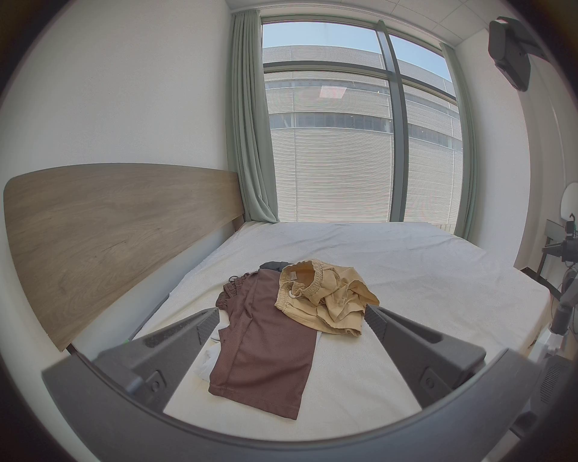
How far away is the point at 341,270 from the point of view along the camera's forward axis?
55.3 cm

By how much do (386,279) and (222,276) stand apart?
66.8 cm

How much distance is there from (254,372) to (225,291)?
296mm

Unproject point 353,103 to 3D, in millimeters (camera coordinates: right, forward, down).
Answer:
(659, 1237, -1297)

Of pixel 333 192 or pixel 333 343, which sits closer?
pixel 333 343

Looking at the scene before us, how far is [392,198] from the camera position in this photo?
1.492 m

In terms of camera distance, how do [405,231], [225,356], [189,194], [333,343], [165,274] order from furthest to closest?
[405,231] > [189,194] > [165,274] > [333,343] > [225,356]

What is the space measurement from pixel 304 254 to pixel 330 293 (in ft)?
1.249

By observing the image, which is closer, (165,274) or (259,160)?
(165,274)

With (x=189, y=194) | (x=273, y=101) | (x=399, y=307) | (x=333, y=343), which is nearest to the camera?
(x=333, y=343)

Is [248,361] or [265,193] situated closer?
[248,361]

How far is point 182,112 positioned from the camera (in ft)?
2.007

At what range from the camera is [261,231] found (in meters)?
1.167

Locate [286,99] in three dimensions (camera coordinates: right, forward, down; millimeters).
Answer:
(-25, 1244, -1290)

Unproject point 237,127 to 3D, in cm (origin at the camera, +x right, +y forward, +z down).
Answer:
(-44.3, 115.1, -89.2)

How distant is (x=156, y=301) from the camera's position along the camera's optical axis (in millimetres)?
468

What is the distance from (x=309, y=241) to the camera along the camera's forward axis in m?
0.967

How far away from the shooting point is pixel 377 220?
1.574m

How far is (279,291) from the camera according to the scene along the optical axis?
1.452 ft

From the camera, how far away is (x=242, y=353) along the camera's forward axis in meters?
0.268

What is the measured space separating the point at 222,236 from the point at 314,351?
3.127ft

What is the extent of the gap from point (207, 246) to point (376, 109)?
1.999m

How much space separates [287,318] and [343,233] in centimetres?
87.1
